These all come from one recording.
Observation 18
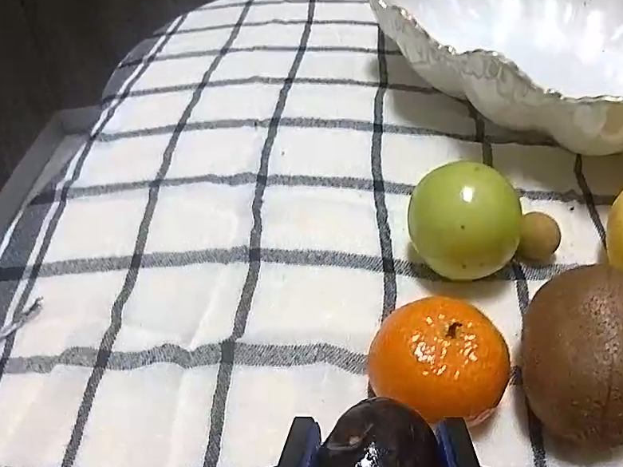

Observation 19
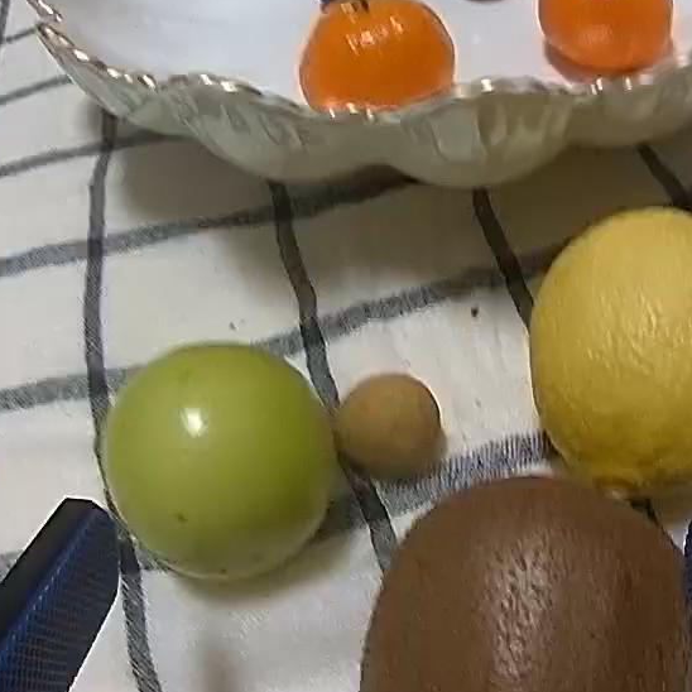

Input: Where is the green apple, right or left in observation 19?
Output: Left.
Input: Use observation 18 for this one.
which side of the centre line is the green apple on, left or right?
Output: Right.
